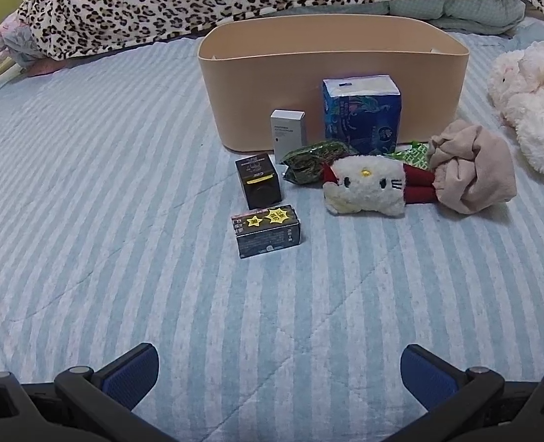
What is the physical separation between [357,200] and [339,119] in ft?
0.265

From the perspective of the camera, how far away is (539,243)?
0.909ft

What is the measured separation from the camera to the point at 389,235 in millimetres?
301

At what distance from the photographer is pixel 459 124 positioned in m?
0.299

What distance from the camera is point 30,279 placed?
30.2 cm

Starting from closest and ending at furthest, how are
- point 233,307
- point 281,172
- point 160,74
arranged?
point 233,307 < point 281,172 < point 160,74

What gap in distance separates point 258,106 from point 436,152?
17.8 cm

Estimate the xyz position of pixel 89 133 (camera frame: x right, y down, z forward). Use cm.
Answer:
(-27.1, -13.5, 49.4)

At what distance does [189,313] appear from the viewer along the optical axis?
0.264 m

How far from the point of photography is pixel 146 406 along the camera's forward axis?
0.216m

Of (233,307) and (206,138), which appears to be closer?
(233,307)

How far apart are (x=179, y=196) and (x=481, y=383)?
32.9cm

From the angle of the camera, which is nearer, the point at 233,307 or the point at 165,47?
the point at 233,307

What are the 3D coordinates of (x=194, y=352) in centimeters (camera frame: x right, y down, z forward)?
(-5.5, 9.1, 24.4)

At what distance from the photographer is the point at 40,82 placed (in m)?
0.773

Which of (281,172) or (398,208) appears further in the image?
(281,172)

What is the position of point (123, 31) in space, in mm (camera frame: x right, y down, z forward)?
(-363, -472, 772)

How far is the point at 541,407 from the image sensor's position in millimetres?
61

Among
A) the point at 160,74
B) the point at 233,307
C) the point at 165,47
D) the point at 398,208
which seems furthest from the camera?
the point at 165,47

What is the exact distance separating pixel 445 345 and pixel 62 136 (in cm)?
56.9

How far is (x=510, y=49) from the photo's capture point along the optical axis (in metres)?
0.664

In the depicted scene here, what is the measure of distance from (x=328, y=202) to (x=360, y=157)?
0.156ft
